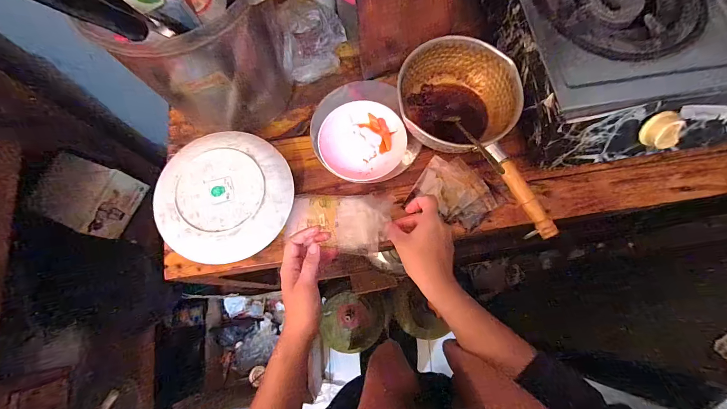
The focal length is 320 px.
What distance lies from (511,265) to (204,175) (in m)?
0.665

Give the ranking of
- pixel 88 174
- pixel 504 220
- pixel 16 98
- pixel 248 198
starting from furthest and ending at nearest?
pixel 88 174 → pixel 16 98 → pixel 504 220 → pixel 248 198

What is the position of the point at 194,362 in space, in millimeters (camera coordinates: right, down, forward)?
(-623, 582, 1167)

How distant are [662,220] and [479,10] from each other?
0.468 meters

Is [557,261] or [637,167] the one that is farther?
[557,261]

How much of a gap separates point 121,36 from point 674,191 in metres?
0.786

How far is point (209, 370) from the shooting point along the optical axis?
47.29 inches

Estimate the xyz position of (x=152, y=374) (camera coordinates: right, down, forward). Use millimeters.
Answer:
(-600, 484, 900)

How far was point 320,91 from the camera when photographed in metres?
0.583

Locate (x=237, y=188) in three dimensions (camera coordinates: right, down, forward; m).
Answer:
(-0.178, -0.022, 0.445)

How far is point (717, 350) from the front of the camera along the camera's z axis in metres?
0.338

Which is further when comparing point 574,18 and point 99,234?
point 99,234

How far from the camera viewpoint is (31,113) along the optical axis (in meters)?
0.661

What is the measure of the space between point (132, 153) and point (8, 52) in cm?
32.4

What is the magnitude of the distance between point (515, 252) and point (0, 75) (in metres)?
1.113

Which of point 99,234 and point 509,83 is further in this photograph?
point 99,234

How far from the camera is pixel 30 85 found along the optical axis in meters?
0.658

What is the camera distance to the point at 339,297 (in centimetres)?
117.7

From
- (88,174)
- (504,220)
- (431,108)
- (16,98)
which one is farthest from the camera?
(88,174)

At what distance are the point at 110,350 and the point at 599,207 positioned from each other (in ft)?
3.853

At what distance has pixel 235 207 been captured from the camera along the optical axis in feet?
1.441

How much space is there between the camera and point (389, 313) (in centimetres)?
122.4

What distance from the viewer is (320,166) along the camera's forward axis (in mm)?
521
